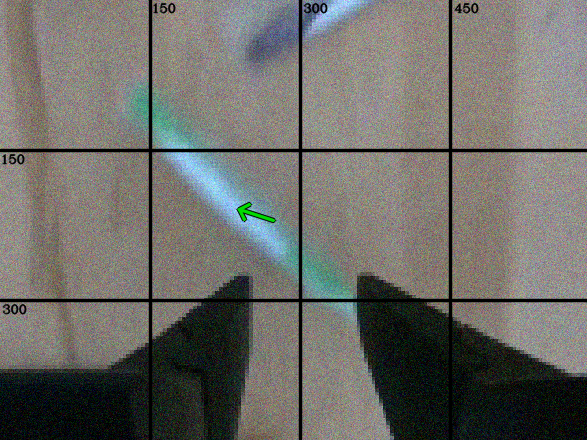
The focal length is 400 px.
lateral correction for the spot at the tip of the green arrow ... left
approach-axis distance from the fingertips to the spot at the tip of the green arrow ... 1.7 inches
